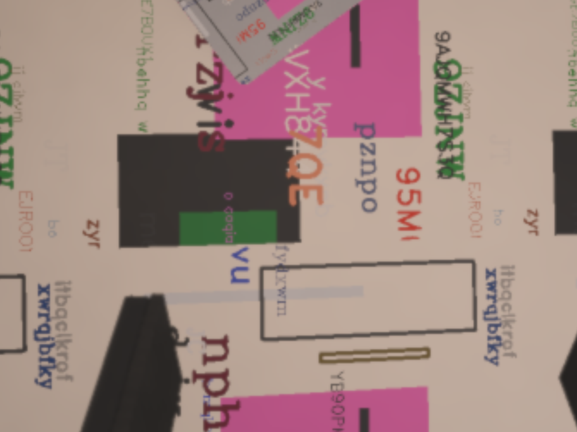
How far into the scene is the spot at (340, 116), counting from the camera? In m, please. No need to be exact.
0.22 metres
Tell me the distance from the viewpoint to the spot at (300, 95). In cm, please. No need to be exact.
22 centimetres
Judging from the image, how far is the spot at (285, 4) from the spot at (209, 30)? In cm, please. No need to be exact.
3 centimetres
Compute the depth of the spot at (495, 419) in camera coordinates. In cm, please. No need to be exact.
23 centimetres
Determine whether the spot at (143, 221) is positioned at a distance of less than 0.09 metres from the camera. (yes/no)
no
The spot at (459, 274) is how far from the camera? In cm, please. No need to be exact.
22 centimetres
